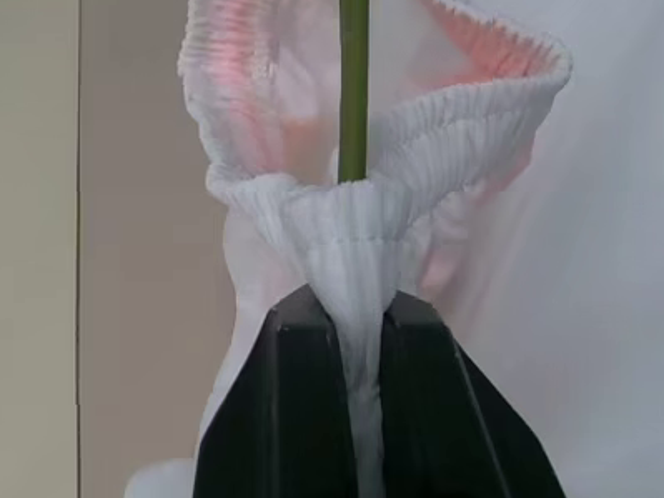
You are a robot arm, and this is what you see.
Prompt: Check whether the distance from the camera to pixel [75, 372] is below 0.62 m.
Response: Yes

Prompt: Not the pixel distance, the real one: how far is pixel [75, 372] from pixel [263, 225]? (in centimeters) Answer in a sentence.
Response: A string stretched from pixel [75, 372] to pixel [263, 225] would measure 23.5 cm.

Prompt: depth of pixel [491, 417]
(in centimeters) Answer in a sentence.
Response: The distance from the camera to pixel [491, 417] is 6.8 cm.

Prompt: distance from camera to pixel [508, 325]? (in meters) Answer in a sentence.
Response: The distance from the camera to pixel [508, 325] is 0.236 m.

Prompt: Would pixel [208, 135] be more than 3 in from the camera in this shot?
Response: Yes

